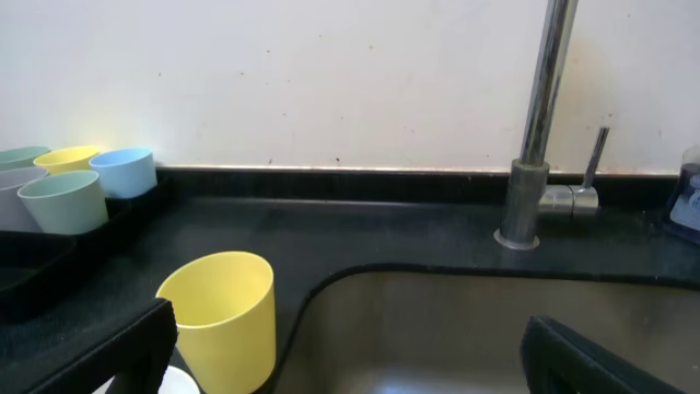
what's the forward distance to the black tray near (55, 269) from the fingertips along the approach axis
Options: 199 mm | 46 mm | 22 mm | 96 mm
199 mm
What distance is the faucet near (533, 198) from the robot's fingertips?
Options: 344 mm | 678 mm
344 mm
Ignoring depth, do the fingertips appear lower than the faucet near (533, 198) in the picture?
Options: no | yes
yes
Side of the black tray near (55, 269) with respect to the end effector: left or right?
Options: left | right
left
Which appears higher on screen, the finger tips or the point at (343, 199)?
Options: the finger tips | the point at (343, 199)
the point at (343, 199)
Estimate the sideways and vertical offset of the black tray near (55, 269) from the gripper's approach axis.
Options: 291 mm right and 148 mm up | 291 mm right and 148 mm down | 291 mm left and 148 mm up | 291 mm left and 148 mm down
291 mm left and 148 mm down
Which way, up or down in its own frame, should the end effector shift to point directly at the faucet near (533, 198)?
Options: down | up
down
